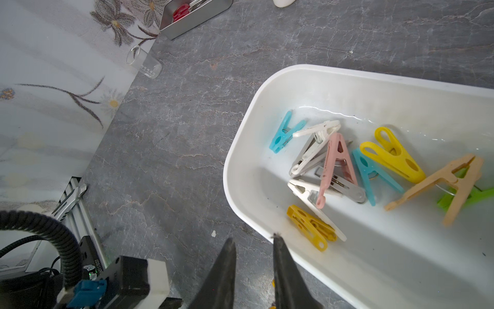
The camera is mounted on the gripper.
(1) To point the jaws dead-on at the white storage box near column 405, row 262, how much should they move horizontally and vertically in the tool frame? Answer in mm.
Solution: Shift 140 mm to the right and 68 mm down.
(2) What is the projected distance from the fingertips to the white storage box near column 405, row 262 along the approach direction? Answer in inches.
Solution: 1.5 in ahead.
